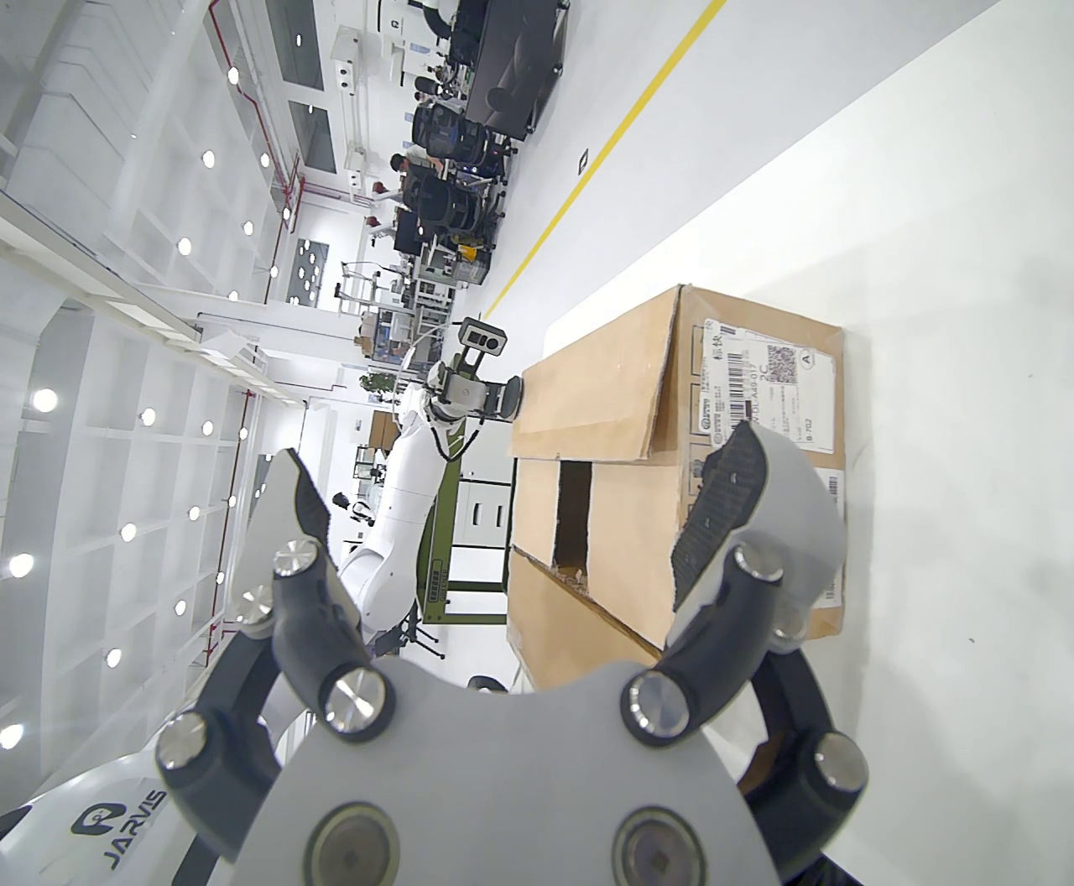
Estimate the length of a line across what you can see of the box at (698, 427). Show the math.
Actual span: about 35.2 cm
Edges: (531, 556), (831, 325)
Span in pixels = sqrt((831 - 531)^2 + (556 - 325)^2) = 379 px
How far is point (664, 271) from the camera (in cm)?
53.1
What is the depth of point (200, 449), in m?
5.891
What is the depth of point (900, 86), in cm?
25.6
